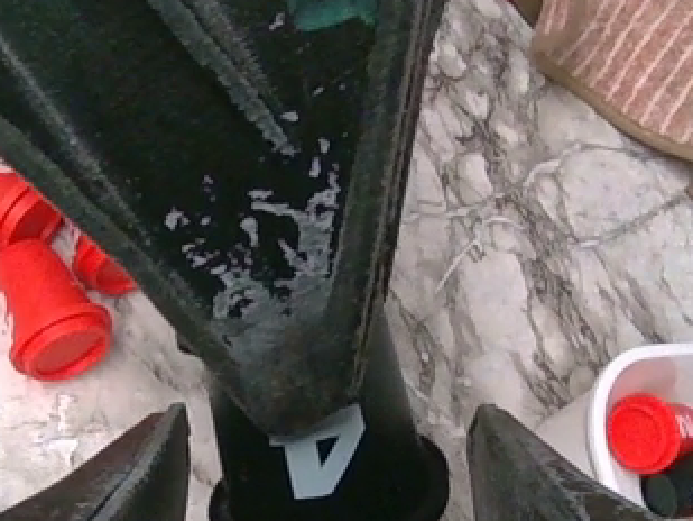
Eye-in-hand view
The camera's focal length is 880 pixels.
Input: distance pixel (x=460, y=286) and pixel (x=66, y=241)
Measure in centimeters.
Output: 18.6 centimeters
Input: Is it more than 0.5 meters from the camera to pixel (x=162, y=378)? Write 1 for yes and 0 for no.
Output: 0
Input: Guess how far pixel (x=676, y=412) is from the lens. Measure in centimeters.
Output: 40.7 centimeters
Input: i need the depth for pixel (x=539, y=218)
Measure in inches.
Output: 18.7 inches
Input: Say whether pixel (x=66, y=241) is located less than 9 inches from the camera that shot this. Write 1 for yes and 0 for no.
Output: 0
